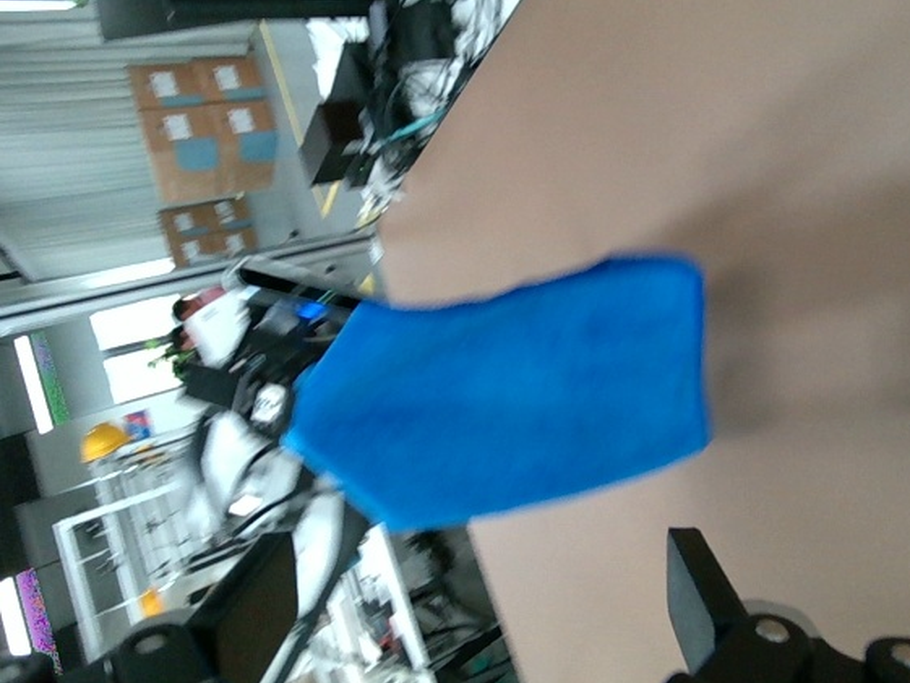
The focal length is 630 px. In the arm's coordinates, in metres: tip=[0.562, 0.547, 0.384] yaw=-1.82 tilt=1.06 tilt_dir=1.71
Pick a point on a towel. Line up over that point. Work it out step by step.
Towel: at (519, 399)
Where the gripper would land: right of the picture
Error right in the picture: about -0.129 m
Error up in the picture: about -0.062 m
Picture right, in the arm's axes = (cos(yaw), sin(yaw)) = (cos(-1.82), sin(-1.82)) = (-0.247, -0.969)
Picture up, in the arm's axes = (-sin(yaw), cos(yaw)) = (0.969, -0.247)
Move = error right * picture right + error up * picture up = -0.129 * (-0.247, -0.969) + (-0.062) * (0.969, -0.247) = (-0.028, 0.140) m
Goal = tip + move = (0.562, 0.547) + (-0.028, 0.140) = (0.534, 0.687) m
Length of the move = sqrt((-0.028)^2 + 0.140^2) = 0.143 m
Lined up before moving (within 0.02 m)? 0.143 >= 0.02, so no
